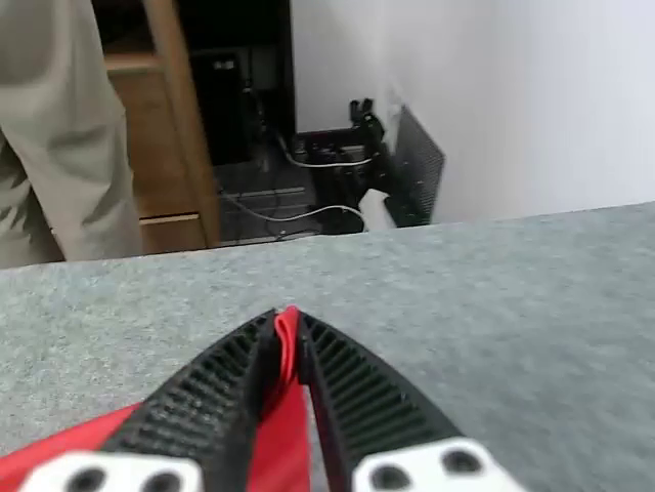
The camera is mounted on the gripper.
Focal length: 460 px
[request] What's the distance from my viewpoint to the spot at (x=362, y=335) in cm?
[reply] 32.6 cm
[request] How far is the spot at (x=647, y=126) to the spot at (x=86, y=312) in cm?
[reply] 57.9 cm
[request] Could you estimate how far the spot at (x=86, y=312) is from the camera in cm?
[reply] 36.7 cm
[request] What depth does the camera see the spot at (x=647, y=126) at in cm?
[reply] 50.0 cm
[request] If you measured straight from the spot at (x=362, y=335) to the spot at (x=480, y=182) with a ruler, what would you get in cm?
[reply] 59.2 cm
